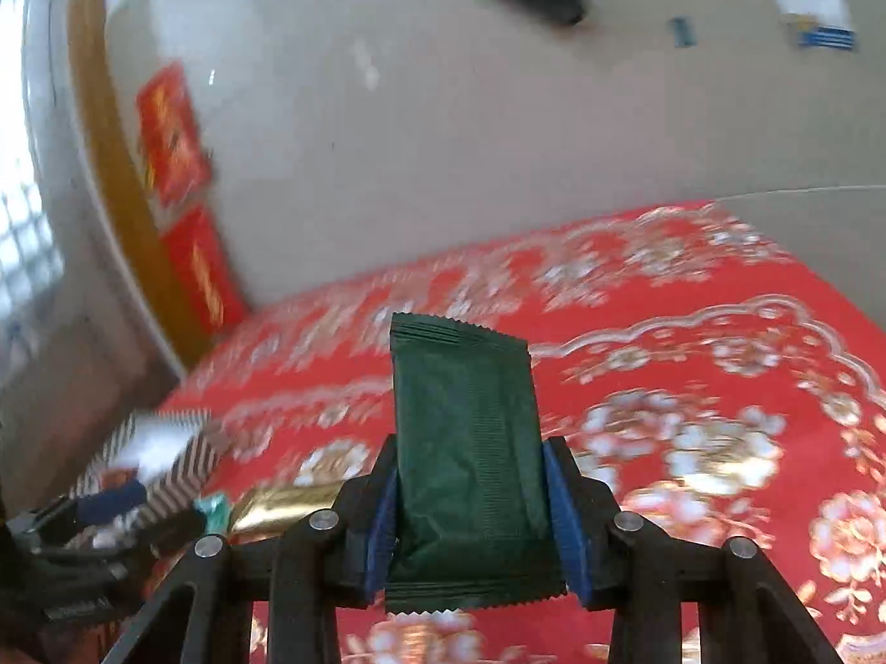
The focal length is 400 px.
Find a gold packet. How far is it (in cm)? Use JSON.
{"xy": [266, 511], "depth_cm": 19.7}
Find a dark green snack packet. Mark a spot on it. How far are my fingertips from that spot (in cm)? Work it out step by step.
Where the fingertips would meet: pixel (477, 461), depth ≈ 12.9 cm
Dark green snack packet: pixel (473, 516), depth ≈ 9.6 cm
Ahead = object depth - fingertip depth = 9.6 - 12.9 = -3.3 cm
Right of the fingertips ≈ -0.1 cm
Down from the fingertips ≈ 0.6 cm
Straight-line distance = sqrt(ahead^2 + right^2 + down^2) = sqrt((-3.3)^2 + (-0.1)^2 + 0.6^2) = 3.4 cm
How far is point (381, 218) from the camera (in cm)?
57.6
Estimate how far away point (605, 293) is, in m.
0.345
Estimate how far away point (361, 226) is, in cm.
58.6
